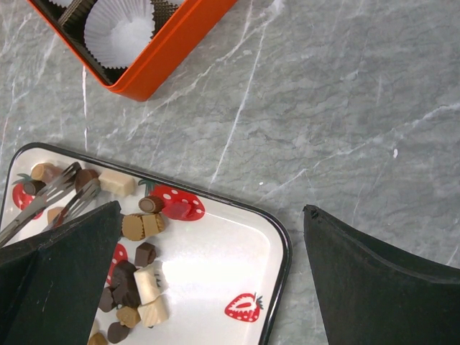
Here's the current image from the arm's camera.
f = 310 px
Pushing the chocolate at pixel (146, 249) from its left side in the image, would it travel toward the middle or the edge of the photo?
The middle.
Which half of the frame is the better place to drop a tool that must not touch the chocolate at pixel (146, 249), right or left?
Right.
